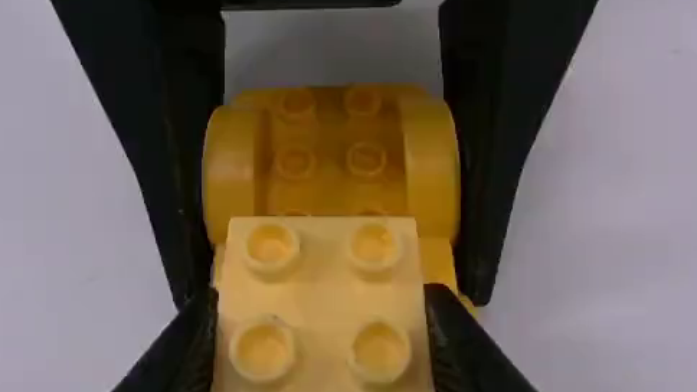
Q: What's the vertical misalignment between the gripper heading and the pale block located at <320, 313>, seen in the wrist cam?
A: Up 1.0 cm
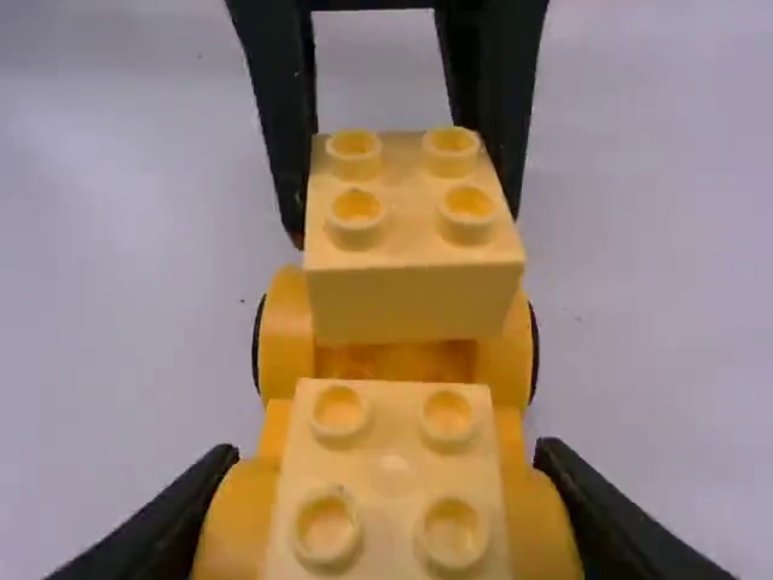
Q: What's the vertical misalignment between the gripper heading and the studs located at <358, 212>, seen in the wrist cam?
A: Up 5.1 cm
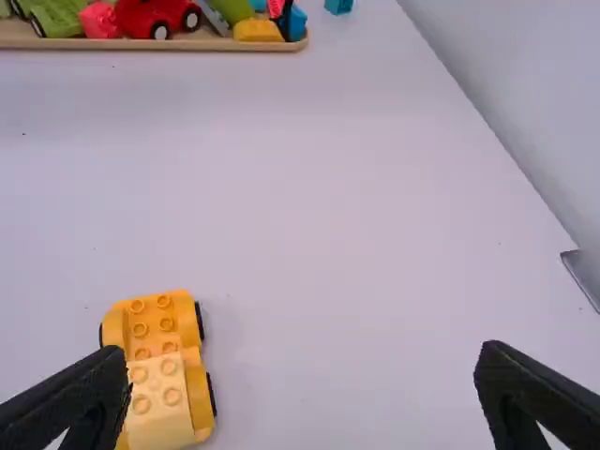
Q: What's the vertical misalignment between the gripper heading and the toy tray located at <141, 44>, seen in the wrist cam?
A: Up 8.1 cm
